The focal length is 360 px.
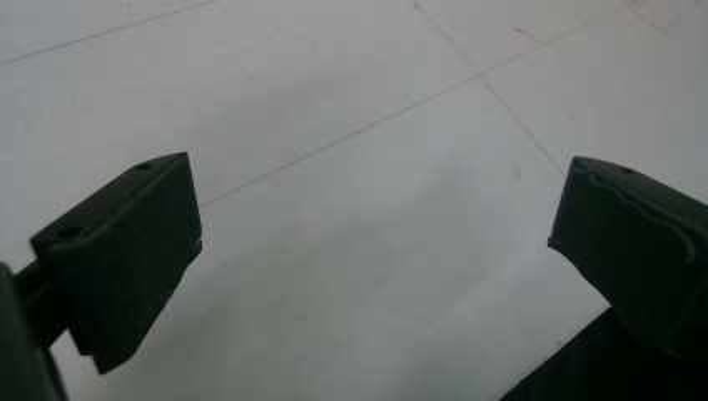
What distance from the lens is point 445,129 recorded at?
15.1cm

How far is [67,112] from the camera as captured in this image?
0.132 metres

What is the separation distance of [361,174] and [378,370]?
0.222 ft

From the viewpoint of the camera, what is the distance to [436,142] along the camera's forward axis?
0.148 m

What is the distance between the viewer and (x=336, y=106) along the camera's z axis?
0.149m

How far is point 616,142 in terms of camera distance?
0.161 meters

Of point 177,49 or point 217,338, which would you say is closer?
point 217,338

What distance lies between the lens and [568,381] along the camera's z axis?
0.119m

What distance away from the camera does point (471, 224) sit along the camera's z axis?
136 mm

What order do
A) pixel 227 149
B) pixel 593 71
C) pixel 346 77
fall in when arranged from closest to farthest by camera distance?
pixel 227 149 < pixel 346 77 < pixel 593 71

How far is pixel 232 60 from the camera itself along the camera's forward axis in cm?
15.1

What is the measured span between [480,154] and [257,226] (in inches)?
3.65

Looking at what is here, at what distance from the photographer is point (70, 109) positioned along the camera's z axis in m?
0.133

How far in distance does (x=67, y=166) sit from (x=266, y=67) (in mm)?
81

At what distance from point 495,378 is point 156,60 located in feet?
0.565

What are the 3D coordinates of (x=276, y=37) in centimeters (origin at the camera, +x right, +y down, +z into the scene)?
(-3.4, -7.2, 15.9)

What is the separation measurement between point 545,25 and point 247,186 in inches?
6.68

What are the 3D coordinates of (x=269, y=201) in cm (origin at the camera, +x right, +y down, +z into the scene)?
(-2.9, 0.1, 12.9)

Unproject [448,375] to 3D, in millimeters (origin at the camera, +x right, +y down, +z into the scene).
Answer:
(30, 55, 113)

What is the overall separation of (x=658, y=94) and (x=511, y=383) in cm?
16.0

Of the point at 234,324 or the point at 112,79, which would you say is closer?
the point at 234,324

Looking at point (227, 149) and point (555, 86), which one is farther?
point (555, 86)

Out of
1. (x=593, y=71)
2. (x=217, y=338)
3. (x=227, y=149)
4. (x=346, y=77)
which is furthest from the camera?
(x=593, y=71)
